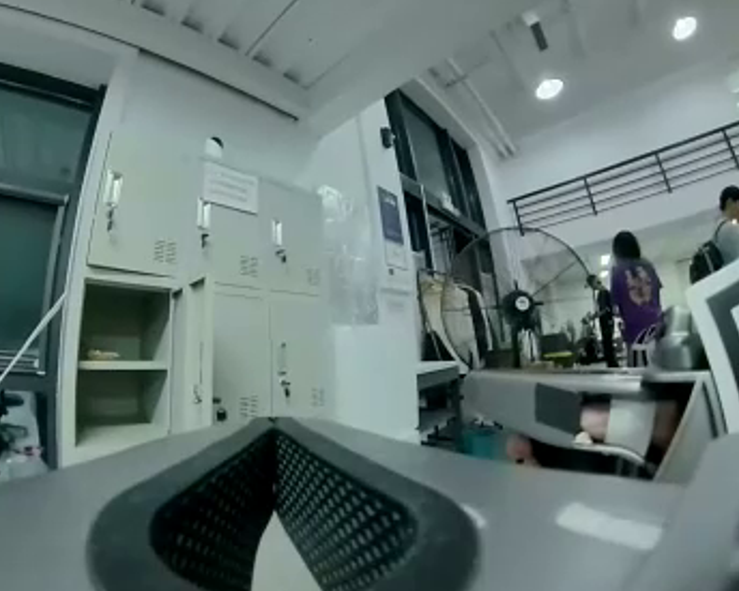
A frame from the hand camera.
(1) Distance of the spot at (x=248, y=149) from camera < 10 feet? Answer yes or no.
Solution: Yes.
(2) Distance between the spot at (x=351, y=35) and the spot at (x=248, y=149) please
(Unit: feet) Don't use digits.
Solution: Three feet.
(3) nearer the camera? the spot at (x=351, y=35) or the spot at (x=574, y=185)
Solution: The spot at (x=351, y=35).
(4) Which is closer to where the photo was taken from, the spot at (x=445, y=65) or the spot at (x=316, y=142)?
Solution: The spot at (x=316, y=142).
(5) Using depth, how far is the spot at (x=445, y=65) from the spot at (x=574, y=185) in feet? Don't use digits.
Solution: Twelve feet.
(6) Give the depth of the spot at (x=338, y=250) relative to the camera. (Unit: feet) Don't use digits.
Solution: Six feet.
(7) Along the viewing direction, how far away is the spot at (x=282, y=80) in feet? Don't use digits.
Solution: Six feet.
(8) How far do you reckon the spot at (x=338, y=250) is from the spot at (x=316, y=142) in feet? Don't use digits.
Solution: Three feet.
